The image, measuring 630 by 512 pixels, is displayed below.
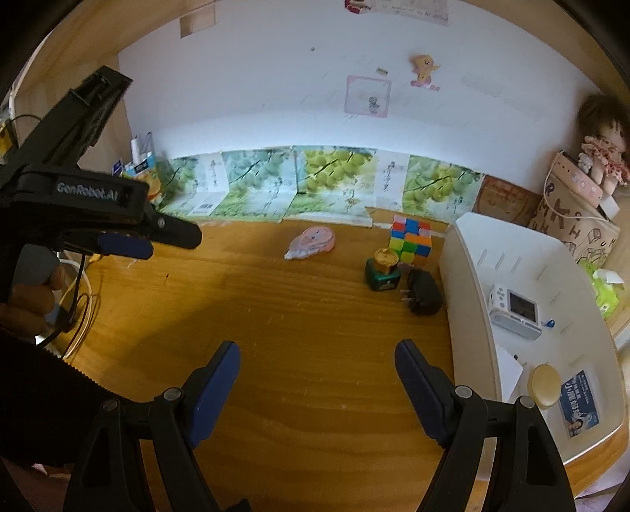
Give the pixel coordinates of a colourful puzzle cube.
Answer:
(410, 240)

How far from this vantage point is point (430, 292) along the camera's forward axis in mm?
270

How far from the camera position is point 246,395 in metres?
0.21

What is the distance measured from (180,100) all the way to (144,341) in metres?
0.46

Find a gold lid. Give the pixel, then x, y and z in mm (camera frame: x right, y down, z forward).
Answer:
[384, 270], at (78, -10, 284)

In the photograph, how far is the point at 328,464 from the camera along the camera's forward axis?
17.0 centimetres

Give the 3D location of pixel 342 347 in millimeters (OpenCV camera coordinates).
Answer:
(25, 74, 251)

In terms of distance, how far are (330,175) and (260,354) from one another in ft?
1.15

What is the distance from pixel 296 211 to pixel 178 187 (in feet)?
1.11

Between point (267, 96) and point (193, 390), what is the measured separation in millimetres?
452

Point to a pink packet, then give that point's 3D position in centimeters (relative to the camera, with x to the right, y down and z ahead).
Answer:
(312, 244), at (-0.9, -4.7, 34.0)

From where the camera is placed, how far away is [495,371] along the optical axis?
0.14m

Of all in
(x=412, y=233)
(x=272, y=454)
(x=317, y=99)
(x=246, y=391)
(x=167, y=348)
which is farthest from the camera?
(x=317, y=99)

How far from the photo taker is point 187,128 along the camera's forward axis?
39.0cm

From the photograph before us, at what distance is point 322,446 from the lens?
0.18 metres

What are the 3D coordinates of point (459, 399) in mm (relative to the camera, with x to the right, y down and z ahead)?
(50, 43, 68)

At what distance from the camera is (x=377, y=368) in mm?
234

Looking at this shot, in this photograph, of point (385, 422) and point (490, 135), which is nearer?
point (385, 422)

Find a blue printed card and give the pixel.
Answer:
(579, 405)

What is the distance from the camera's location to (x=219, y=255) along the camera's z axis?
0.35 metres

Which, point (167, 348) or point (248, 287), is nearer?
point (167, 348)

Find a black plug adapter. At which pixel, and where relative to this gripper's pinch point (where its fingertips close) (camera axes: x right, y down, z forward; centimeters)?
(423, 295), offset (12.1, -1.6, 13.6)

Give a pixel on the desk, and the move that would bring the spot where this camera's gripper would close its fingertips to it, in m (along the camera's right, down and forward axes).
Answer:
[295, 315], offset (-0.028, 0.006, 0.152)
